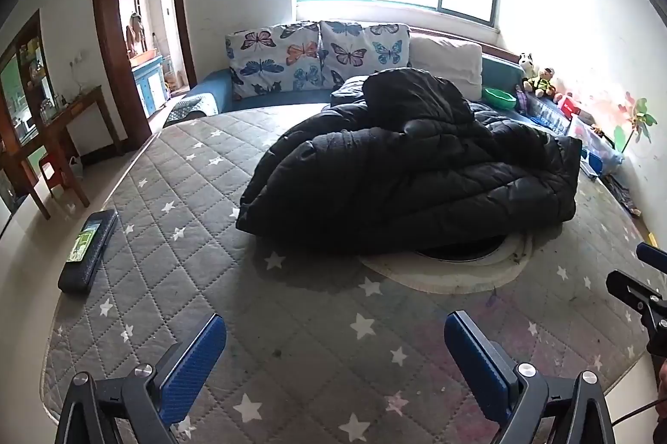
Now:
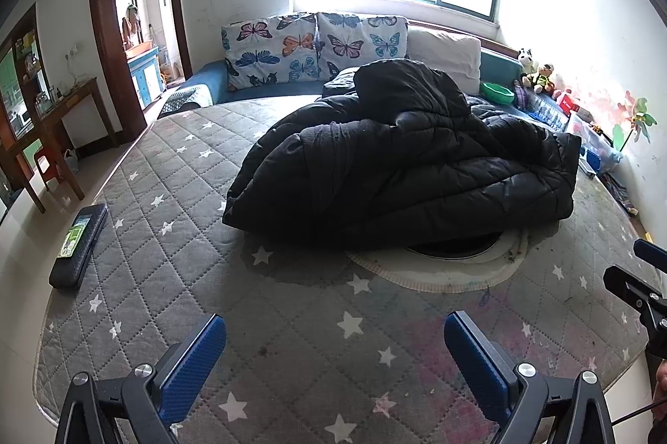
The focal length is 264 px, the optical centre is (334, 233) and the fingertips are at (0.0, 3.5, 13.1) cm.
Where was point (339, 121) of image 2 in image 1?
[350, 129]
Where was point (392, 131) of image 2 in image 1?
[401, 139]
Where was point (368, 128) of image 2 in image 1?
[378, 135]
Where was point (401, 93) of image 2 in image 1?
[409, 101]
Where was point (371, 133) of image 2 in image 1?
[381, 140]
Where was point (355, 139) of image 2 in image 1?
[367, 146]
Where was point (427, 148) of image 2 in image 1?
[434, 154]
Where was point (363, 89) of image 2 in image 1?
[371, 98]
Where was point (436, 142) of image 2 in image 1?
[442, 148]
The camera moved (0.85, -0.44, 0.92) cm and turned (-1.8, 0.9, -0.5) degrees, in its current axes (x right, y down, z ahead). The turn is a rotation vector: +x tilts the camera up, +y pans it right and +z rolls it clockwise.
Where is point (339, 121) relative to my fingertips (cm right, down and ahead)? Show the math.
Same point in image 1: (350, 129)
Lens distortion: small
Corrected for the turn = (350, 129) rotated by (1.8, -0.9, 0.5) degrees = (347, 120)
Parallax in x = 347 - 339 = 8 px, too small to triangulate
Estimated depth ≈ 29.4 cm
Right of the camera ≈ 0.7 cm
Down from the camera ≈ -13.3 cm
Offset = (right, down, depth) - fingertips = (0.7, -13.3, 29.4) - (0.0, 3.5, 13.1) = (0.7, -16.8, 16.3) cm
Would closing now pinch that exact spot? no
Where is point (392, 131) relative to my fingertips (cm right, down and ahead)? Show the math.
Same point in image 1: (401, 139)
Lens distortion: small
Corrected for the turn = (401, 139) rotated by (1.8, -0.9, 0.5) degrees = (398, 131)
Parallax in x = 398 - 392 = 6 px, too small to triangulate
Estimated depth ≈ 24.6 cm
Right of the camera ≈ 5.8 cm
Down from the camera ≈ -10.2 cm
Offset = (right, down, depth) - fingertips = (5.8, -10.2, 24.6) - (0.0, 3.5, 13.1) = (5.8, -13.7, 11.5) cm
Would closing now pinch that exact spot? no
